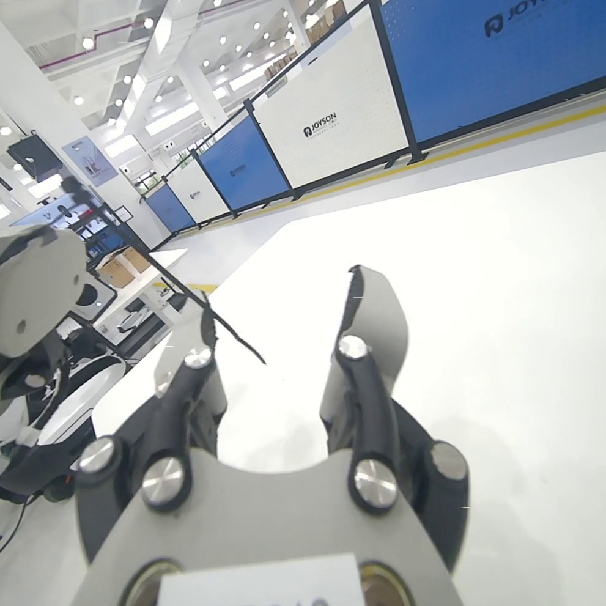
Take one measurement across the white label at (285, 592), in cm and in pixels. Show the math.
Actual size ≈ 3.3 cm
Edge pixels: (158, 592), (361, 592)
Size in the image = 361 − 158 = 203 px
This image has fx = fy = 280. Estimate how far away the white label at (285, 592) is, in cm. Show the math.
Distance = focal length × actual size / size in the image = 280 × 3.3 / 203 = 4.6 cm
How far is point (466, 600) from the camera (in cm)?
12.8
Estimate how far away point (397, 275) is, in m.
0.332
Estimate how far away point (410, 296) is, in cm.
29.5
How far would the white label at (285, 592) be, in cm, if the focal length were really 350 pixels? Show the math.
Distance = focal length × actual size / size in the image = 350 × 3.3 / 203 = 5.7 cm
